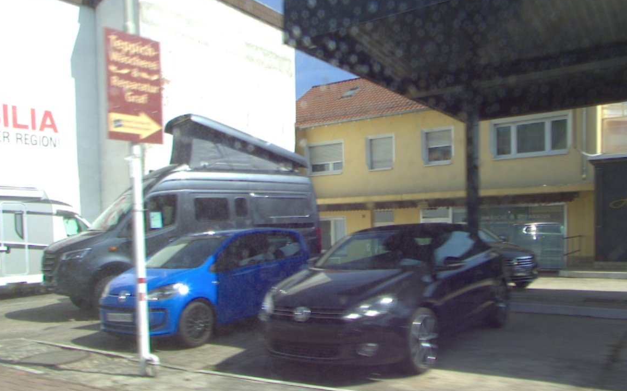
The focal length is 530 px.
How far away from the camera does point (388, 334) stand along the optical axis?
585 centimetres

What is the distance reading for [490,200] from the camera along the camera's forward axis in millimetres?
18207

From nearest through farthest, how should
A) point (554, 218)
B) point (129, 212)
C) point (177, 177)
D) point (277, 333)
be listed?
point (277, 333), point (129, 212), point (177, 177), point (554, 218)

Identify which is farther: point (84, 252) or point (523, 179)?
point (523, 179)

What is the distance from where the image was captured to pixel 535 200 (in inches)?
685

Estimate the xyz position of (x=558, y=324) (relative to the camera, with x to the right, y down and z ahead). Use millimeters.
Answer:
(3413, 1726, 7245)

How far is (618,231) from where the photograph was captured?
45.2 feet

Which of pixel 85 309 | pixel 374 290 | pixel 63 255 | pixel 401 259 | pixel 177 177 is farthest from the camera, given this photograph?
pixel 177 177

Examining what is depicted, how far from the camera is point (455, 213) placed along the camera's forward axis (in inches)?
784

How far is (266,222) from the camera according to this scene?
12320mm

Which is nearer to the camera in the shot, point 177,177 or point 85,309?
point 85,309

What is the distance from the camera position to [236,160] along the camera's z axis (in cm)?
1251

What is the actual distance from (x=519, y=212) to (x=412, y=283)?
13.8 m

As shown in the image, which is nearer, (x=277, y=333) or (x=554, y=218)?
(x=277, y=333)

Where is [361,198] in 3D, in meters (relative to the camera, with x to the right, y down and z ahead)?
(1.87, 0.12, 20.94)

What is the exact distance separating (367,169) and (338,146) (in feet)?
5.44

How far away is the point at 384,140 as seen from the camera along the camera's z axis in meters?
21.6

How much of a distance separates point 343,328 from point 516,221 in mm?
15236

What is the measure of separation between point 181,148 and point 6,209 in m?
5.77

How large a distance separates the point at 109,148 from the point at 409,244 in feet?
11.9

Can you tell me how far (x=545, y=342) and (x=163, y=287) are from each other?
193 inches

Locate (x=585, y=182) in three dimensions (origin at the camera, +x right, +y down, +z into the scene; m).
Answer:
(7.29, -0.34, 14.26)

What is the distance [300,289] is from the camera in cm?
530
